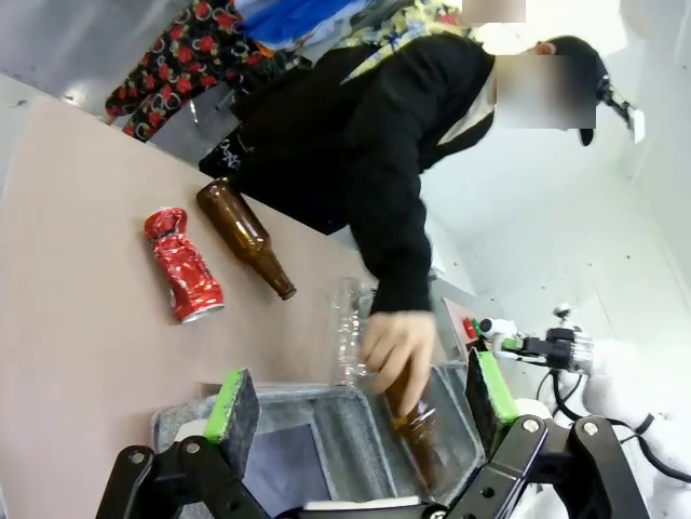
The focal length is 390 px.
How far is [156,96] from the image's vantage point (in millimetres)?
1108

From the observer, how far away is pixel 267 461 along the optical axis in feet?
1.311

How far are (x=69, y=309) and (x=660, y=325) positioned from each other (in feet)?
11.758

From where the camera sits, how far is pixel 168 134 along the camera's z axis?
1.587 meters

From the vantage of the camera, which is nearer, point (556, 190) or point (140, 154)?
point (140, 154)

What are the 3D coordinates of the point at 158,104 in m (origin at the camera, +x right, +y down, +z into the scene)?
(-0.623, -0.534, 1.123)

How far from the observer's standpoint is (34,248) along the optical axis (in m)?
0.271

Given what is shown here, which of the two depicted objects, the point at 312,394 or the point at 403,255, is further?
the point at 403,255

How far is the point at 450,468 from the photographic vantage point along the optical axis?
27.50 inches

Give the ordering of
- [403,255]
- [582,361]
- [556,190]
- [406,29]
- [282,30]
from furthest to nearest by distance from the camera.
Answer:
[556,190] → [406,29] → [282,30] → [582,361] → [403,255]

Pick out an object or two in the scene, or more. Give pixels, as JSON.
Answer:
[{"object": "Bottle bin", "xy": [324, 406]}]

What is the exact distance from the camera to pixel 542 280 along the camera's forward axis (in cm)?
306.4

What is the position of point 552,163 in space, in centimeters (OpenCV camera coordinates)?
(158.8, -78.0, 265.8)

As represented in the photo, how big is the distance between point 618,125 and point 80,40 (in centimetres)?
333.4

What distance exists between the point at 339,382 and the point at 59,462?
0.455 metres

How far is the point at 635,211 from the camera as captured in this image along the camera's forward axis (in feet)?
8.706

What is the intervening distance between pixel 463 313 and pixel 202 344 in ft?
7.288

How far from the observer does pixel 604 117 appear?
7.037ft
